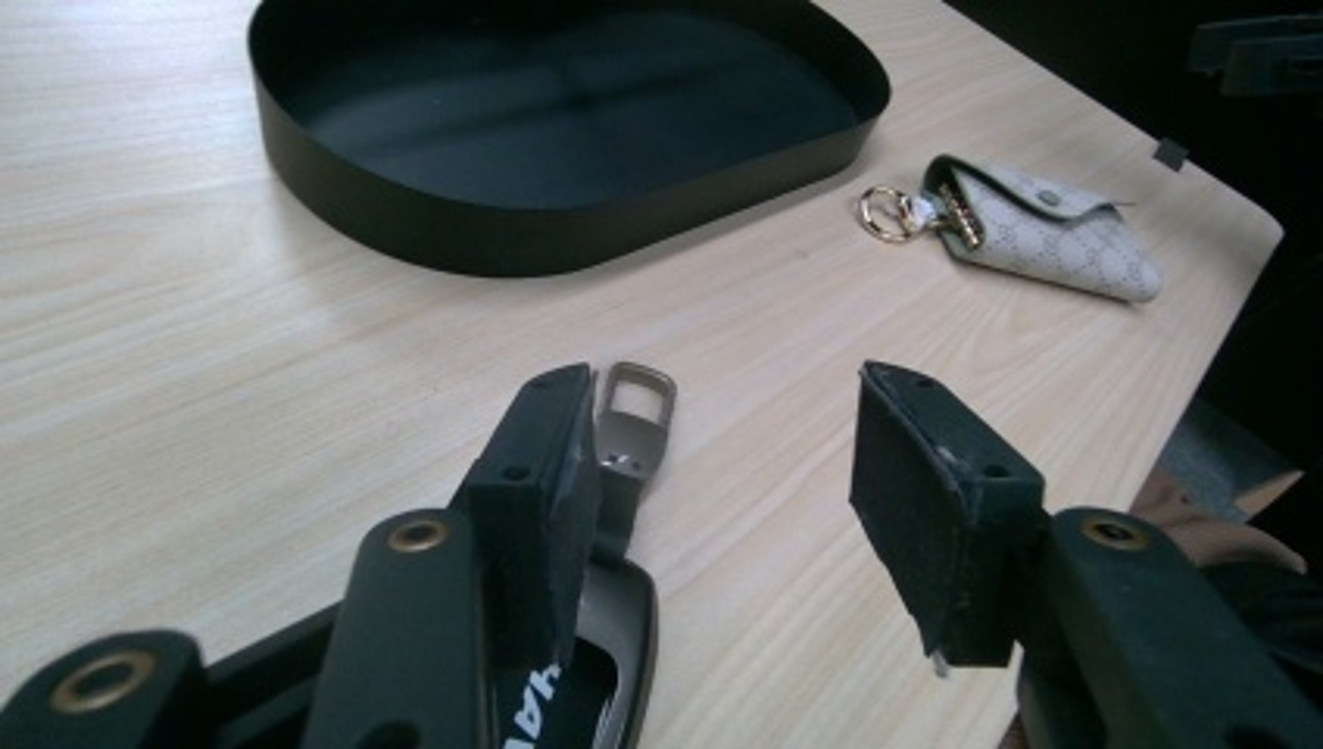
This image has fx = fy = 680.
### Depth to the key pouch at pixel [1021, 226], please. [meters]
Somewhere near 0.299 m.

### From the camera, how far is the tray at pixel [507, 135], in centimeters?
About 26.6 cm from the camera.

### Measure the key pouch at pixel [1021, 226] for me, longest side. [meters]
Looks like 0.133 m.

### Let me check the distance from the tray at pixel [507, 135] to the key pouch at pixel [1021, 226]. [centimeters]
About 22.5 cm.

